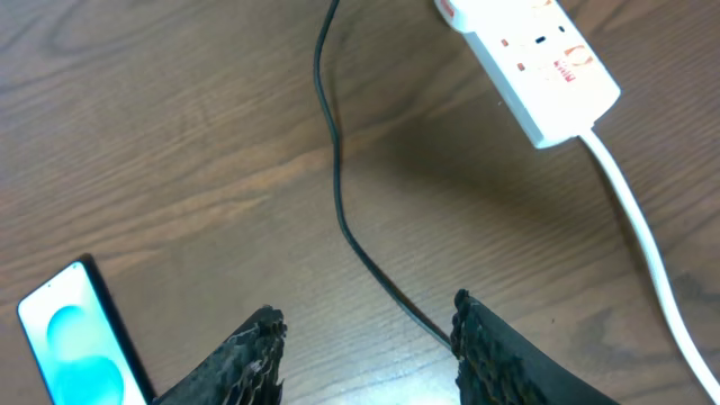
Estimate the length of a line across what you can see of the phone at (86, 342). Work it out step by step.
Physical size: about 7.5 cm
Edge pixels: (38, 364), (122, 326)
Size in pixels = sqrt((122 - 38)^2 + (364 - 326)^2) = 92 px
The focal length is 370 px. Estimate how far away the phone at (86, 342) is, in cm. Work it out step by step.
Distance = focal length * physical size / size in pixels = 370 * 7.5 / 92 = 30.2 cm
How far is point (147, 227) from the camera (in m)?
0.313
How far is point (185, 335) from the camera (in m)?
0.292
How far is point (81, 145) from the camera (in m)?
0.337
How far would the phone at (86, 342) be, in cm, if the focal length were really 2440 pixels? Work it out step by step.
Distance = focal length * physical size / size in pixels = 2440 * 7.5 / 92 = 198.9 cm
